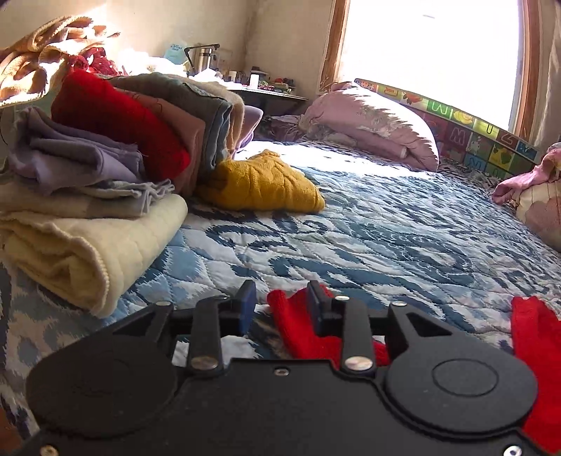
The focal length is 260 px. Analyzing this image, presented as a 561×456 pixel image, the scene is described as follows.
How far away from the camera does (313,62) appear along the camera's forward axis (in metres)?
1.663

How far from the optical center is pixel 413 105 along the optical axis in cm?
142.8

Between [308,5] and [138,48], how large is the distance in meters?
1.319

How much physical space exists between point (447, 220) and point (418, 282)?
1.115ft

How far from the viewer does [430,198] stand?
66.3 centimetres

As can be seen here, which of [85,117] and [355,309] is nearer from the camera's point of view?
[355,309]

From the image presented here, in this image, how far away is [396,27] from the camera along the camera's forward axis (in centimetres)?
133.8

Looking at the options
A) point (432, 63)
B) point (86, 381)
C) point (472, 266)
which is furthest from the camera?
point (432, 63)

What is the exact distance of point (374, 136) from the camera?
1123 millimetres

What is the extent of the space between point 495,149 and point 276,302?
1841 millimetres

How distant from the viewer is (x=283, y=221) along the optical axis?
37.5cm

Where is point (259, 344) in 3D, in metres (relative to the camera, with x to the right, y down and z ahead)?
(-0.016, 0.087, 0.178)

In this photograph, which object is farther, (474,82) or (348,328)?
(474,82)

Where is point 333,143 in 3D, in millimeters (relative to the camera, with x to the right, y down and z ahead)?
(241, -381, 1152)

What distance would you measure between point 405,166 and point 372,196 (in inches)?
23.98

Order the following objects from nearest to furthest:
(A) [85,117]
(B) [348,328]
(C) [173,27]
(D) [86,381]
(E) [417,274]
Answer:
(D) [86,381]
(B) [348,328]
(A) [85,117]
(E) [417,274]
(C) [173,27]

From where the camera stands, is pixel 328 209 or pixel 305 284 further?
pixel 328 209

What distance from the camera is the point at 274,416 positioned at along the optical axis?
45 millimetres

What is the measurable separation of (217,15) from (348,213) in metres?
1.916

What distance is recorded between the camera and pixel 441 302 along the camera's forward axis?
0.246m

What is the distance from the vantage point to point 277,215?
38.7 cm

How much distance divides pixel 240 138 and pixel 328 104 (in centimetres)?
87.1

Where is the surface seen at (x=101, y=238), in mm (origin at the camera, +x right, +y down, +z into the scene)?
(-126, 8, 151)
